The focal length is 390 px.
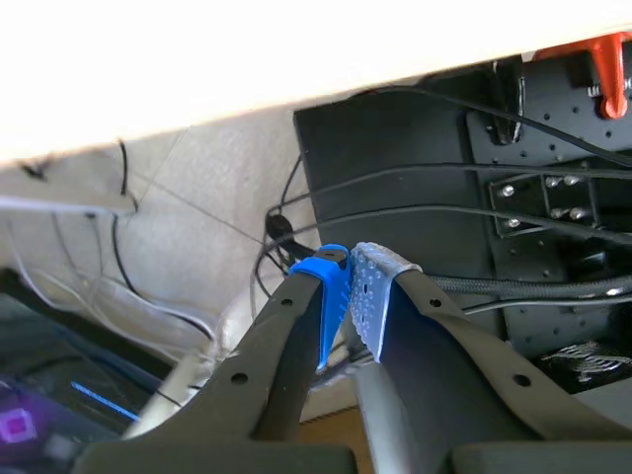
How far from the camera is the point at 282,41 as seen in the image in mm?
133

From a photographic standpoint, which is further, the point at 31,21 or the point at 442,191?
the point at 442,191

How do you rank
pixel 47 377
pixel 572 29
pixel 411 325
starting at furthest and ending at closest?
pixel 47 377, pixel 572 29, pixel 411 325

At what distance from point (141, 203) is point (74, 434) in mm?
456

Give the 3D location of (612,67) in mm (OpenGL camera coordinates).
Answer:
(276, 167, -361)

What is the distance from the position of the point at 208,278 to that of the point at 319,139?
58.7cm

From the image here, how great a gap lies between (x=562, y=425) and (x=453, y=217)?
34.8 cm

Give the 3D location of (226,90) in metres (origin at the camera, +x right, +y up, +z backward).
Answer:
(-0.031, 0.053, -0.132)

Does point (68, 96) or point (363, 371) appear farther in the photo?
point (363, 371)

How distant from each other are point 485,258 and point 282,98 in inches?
12.34

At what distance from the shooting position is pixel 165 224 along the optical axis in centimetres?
85.5

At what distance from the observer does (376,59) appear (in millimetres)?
136

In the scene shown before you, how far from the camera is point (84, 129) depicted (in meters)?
0.13

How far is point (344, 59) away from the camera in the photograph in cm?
13.5

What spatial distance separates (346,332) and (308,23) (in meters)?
0.30

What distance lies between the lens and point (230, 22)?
0.13 meters

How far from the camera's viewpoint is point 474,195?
38.3 cm

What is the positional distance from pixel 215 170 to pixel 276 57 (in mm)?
759

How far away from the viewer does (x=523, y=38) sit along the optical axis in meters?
0.14

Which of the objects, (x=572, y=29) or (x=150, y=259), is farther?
(x=150, y=259)

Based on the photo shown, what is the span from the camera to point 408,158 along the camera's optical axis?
1.239 feet

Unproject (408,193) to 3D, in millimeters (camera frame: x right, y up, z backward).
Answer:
(88, 51, -380)

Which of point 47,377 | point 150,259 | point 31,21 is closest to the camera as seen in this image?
point 31,21
